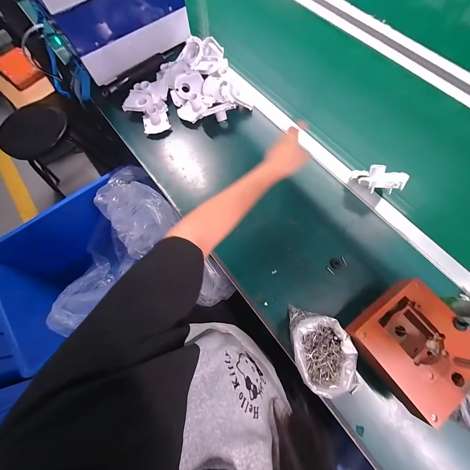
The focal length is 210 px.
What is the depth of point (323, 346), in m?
0.339
